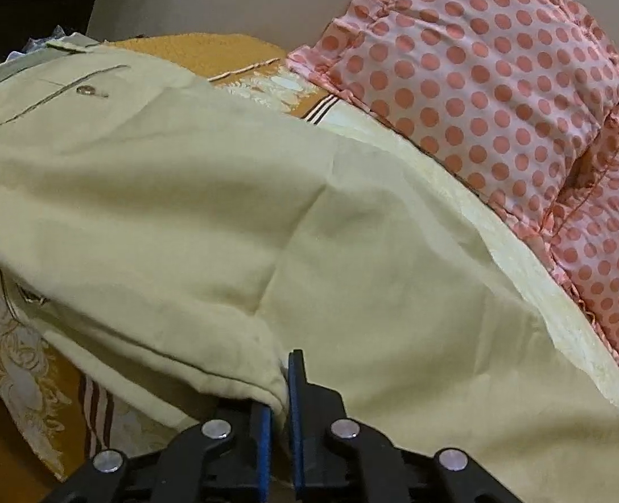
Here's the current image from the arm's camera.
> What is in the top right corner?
A frilled pillow
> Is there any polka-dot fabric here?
Yes, there is fabric with polka dots.
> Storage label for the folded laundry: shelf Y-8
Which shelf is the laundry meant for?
Shelf Y-8
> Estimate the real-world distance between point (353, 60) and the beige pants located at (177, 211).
About 44.2 cm.
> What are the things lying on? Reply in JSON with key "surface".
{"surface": "patterned fabric cover"}
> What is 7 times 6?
42
